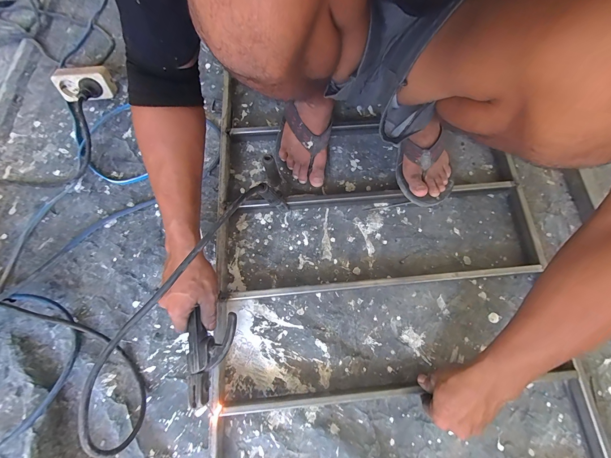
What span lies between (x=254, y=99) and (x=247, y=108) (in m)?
0.03

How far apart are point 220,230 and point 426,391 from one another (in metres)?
0.45

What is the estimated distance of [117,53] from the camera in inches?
26.50

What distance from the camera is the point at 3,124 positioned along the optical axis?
59.8 centimetres

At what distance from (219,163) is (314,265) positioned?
0.31 m

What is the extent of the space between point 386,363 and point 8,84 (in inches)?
41.22

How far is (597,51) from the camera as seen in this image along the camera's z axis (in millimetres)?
145

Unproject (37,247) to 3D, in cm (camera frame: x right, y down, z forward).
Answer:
(-52.4, 3.7, 51.9)

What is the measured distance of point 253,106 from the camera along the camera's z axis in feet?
2.09

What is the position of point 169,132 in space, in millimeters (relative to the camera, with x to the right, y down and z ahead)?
(-176, -126, 343)

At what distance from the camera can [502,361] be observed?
1.024 ft

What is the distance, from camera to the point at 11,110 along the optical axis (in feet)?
2.00

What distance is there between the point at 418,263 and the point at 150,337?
52.7 centimetres

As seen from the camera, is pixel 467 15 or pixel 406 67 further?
pixel 406 67

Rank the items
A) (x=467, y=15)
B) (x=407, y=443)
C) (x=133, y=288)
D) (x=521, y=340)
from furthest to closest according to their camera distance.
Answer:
(x=133, y=288)
(x=407, y=443)
(x=521, y=340)
(x=467, y=15)

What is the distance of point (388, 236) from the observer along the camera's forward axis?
54.9cm

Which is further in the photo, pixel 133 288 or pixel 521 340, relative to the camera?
pixel 133 288

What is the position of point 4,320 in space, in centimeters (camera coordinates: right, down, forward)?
(-53.5, 16.4, 47.2)

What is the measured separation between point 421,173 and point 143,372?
0.63 metres

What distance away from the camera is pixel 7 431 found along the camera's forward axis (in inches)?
16.73

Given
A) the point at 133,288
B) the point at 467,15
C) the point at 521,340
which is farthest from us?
the point at 133,288

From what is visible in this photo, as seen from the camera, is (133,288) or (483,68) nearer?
(483,68)

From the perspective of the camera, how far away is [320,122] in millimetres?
523
